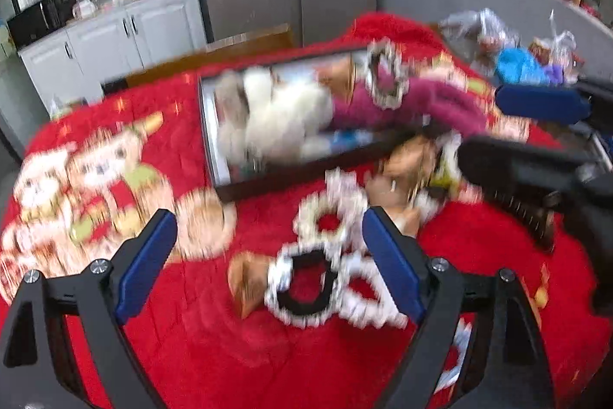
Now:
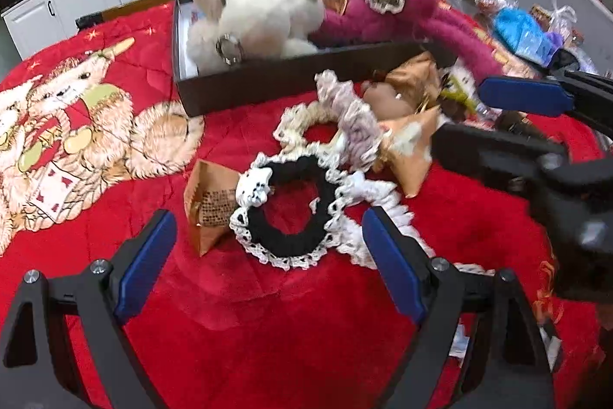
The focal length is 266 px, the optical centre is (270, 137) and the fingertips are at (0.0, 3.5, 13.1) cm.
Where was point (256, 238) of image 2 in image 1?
[281, 303]
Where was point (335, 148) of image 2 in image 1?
[339, 239]
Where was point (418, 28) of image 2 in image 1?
[417, 112]
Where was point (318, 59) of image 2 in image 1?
[328, 160]
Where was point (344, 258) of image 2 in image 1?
[343, 321]
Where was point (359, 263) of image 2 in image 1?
[353, 322]
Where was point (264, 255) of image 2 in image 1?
[287, 315]
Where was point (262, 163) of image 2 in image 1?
[285, 257]
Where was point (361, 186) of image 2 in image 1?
[358, 264]
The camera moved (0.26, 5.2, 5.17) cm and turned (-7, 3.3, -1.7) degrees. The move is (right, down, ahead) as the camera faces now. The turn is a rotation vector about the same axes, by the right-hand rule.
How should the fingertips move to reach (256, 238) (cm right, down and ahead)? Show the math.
Same point in image 1: (281, 303)
Lens distortion: too large to triangulate
Depth by eye ≈ 12.5 cm
Right of the camera ≈ -0.7 cm
Down from the camera ≈ 5.0 cm
Offset = (right, down, depth) − fingertips = (-0.7, 5.0, 12.5) − (0.0, 3.5, 13.1) = (-0.7, 1.5, -0.6) cm
If I closed now, would that point be between the fingertips? maybe
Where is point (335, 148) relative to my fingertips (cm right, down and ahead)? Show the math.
Same point in image 1: (339, 239)
Lens distortion: too large to triangulate
Depth by eye ≈ 15.5 cm
Right of the camera = (x − centre x) × depth ÷ focal length = (335 − 270) × 15.5 ÷ 266 = 3.8 cm
Down from the camera = (y − centre y) × depth ÷ focal length = (148 − 137) × 15.5 ÷ 266 = 0.6 cm
Offset = (right, down, depth) − fingertips = (3.8, 0.6, 15.5) − (0.0, 3.5, 13.1) = (3.8, -2.9, 2.4) cm
If I closed now, would that point be between the fingertips? no
